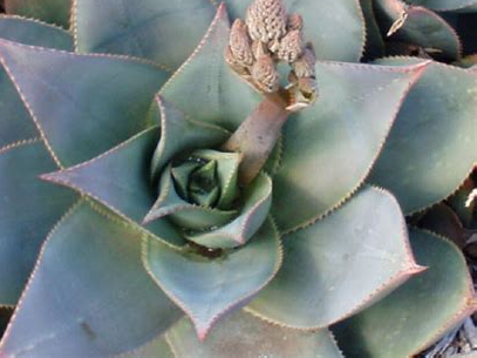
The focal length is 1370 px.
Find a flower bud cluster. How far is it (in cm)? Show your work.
Location: (272, 47)
Opposite edges: (251, 4), (301, 100)
Size in pixels = √((301 - 251)² + (100 - 4)²) = 108 px
Actual size ≈ 7.9 cm
Distance from the camera = focal length · actual size / size in pixels = 1370 · 7.9 / 108 = 100.2 cm
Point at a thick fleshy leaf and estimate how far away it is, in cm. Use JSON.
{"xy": [81, 96], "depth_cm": 120.3}
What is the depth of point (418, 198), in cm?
126.5
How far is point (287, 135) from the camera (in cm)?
124.8
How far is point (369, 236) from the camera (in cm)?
118.3
